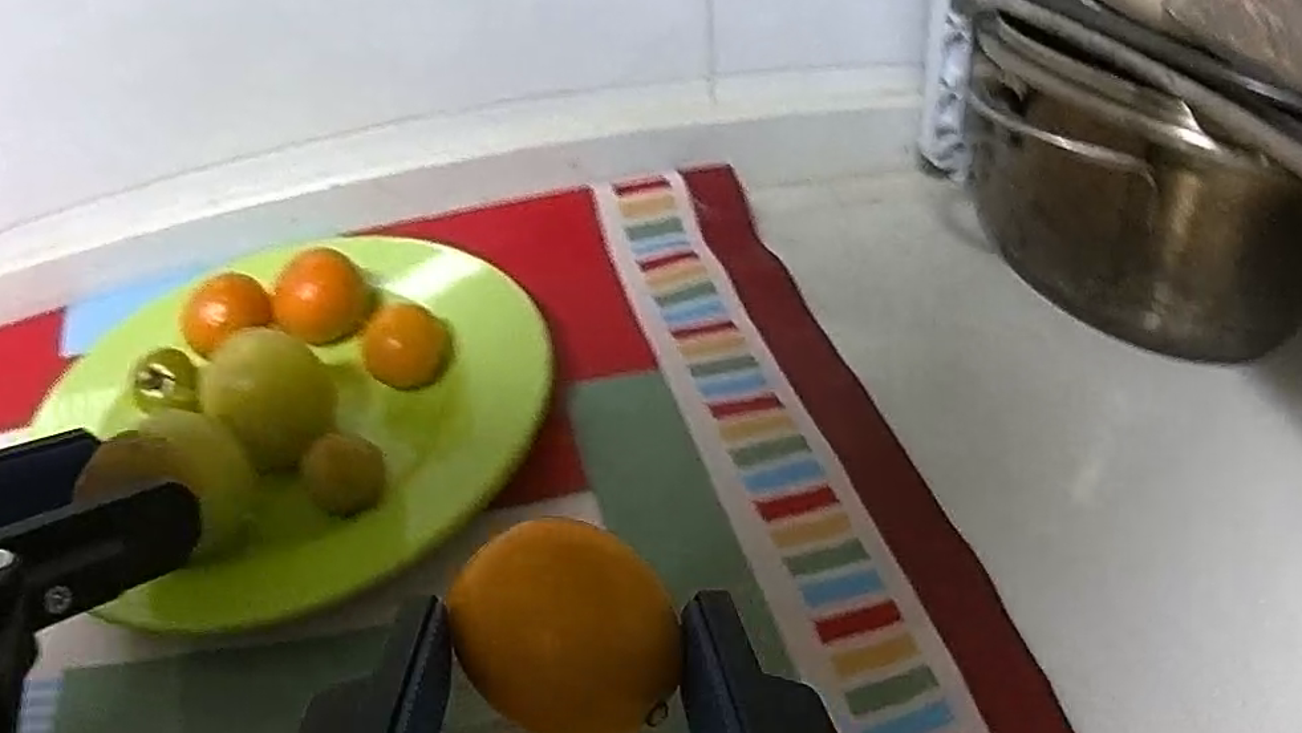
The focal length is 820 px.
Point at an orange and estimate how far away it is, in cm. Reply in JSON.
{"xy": [563, 627], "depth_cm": 10.9}
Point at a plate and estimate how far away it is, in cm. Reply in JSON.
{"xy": [453, 441], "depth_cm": 27.6}
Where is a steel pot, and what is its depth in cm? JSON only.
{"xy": [1146, 225], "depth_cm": 26.6}
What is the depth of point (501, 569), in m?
0.117
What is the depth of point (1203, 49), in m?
0.220
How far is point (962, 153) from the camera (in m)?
0.408
